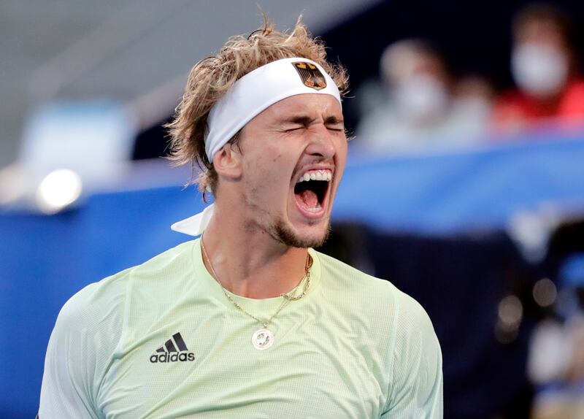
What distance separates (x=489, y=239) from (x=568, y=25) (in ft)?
19.3

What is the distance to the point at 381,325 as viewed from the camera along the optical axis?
593 cm

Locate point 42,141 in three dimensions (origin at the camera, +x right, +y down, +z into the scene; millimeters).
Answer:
(-2399, -650, 19969)

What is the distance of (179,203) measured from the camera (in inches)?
377

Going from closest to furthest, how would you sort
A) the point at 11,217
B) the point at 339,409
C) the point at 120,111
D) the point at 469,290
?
the point at 339,409, the point at 469,290, the point at 11,217, the point at 120,111

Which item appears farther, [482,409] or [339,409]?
[482,409]

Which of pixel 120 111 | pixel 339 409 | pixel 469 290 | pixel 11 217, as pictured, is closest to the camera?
pixel 339 409

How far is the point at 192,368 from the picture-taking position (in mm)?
5820

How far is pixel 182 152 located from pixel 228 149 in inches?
19.8

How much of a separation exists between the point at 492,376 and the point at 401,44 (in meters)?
7.39

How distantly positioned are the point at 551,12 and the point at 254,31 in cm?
798

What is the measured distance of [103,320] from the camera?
6.00 m

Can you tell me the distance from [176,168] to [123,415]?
5688 mm

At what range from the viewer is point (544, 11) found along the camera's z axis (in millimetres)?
14359

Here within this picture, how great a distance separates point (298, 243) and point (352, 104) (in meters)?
11.2

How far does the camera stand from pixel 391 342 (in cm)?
587

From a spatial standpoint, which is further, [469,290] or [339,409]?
[469,290]

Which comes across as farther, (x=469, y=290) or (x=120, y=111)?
(x=120, y=111)

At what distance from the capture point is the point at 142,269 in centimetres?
627

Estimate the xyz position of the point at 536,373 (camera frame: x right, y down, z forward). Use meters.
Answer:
(1.08, 0.73, 9.18)

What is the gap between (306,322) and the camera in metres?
5.95

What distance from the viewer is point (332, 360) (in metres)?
5.79

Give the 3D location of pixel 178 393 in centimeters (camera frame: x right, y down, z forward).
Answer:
(-31, 51, 575)
